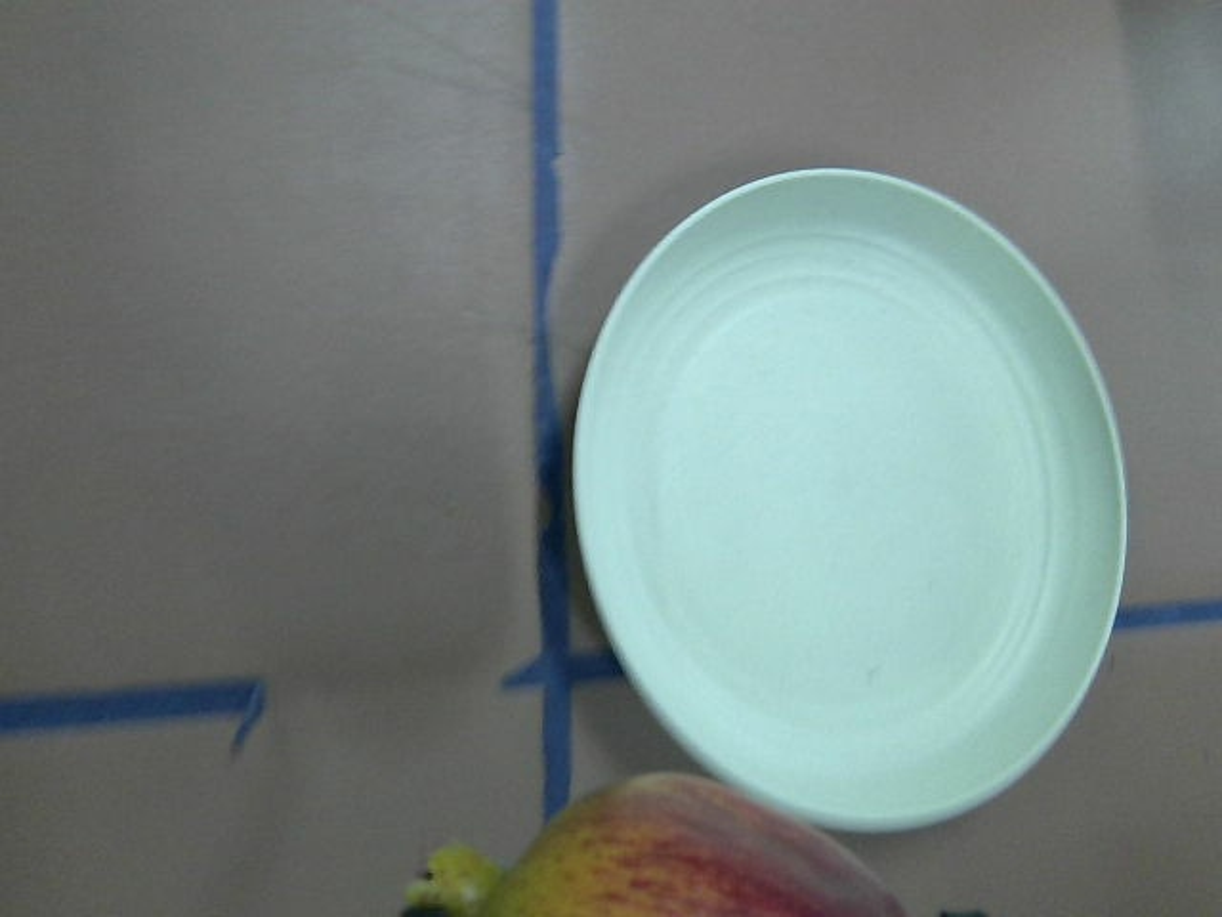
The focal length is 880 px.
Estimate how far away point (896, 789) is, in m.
0.305
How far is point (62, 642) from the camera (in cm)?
25.0
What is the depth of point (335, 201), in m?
0.293
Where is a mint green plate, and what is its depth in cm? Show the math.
Position in the image: (848, 497)
Opposite edges: (850, 170), (850, 830)
Span in the image = 830 − 170 = 660 px
Real span ≈ 23.0 cm
Distance = focal length × real span / span in the image = 880 × 23.0 / 660 = 30.7 cm
